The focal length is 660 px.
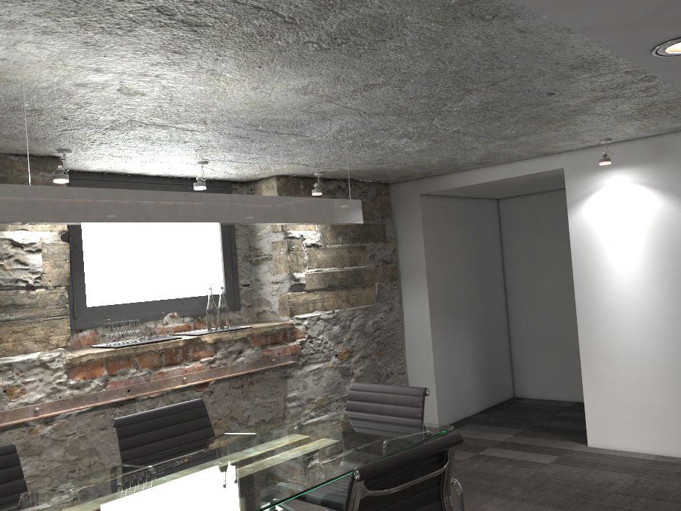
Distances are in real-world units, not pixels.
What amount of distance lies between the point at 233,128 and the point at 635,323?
3.04m

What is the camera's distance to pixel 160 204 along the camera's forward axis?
7.60ft

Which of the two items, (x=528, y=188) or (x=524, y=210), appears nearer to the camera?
(x=528, y=188)

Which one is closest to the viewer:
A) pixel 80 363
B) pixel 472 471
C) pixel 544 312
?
pixel 80 363

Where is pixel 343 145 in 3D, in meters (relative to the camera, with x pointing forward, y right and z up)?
(3.91, 0.02, 0.65)

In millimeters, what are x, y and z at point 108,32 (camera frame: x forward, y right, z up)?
(1919, -670, 646)

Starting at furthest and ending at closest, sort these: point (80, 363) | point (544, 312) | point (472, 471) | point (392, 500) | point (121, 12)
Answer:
point (544, 312)
point (472, 471)
point (80, 363)
point (392, 500)
point (121, 12)

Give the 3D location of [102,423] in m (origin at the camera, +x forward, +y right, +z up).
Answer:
(3.70, -1.32, -0.93)

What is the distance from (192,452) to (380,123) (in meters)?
1.81

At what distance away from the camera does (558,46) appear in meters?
2.34

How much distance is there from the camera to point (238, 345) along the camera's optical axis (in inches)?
174

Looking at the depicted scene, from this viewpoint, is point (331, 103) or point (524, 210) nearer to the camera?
point (331, 103)

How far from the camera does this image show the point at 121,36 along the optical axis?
195cm

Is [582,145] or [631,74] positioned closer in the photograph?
[631,74]

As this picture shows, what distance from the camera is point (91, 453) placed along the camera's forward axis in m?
3.64

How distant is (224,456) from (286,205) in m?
1.04

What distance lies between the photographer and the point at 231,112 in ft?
9.65

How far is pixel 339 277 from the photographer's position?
5.22 meters

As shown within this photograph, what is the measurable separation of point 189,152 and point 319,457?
6.62 ft

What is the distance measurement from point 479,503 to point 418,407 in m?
1.16

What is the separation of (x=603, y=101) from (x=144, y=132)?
2.26m

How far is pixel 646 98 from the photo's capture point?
3.26 metres

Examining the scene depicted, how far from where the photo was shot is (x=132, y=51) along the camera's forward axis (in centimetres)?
208
